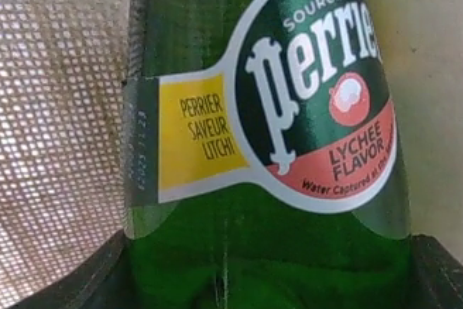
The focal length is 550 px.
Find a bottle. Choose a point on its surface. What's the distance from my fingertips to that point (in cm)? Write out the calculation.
Where the fingertips would meet: at (286, 248), depth ≈ 14.9 cm
Bottle: at (267, 229), depth ≈ 10.4 cm
Ahead = object depth − fingertip depth = 10.4 − 14.9 = -4.5 cm
Right of the fingertips ≈ -0.2 cm
Down from the fingertips ≈ -0.9 cm
Total distance = √(ahead² + right² + down²) = √((-4.5)² + (-0.2)² + (-0.9)²) = 4.6 cm
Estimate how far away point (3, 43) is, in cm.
14.4
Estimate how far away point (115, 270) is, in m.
0.113
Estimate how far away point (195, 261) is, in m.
0.107
